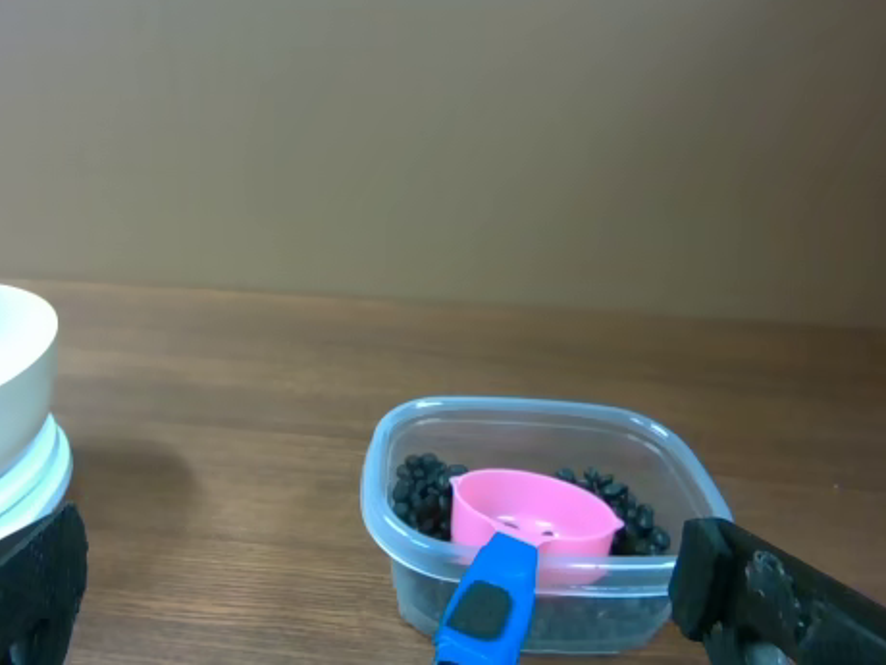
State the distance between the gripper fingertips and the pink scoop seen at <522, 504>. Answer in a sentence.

The distance from the fingertips to the pink scoop seen at <522, 504> is 24.0 centimetres.

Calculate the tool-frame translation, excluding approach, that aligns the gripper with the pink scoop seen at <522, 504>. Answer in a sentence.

The sideways and vertical offset from the gripper's axis to the pink scoop seen at <522, 504> is 6.6 centimetres to the right and 14.7 centimetres down.

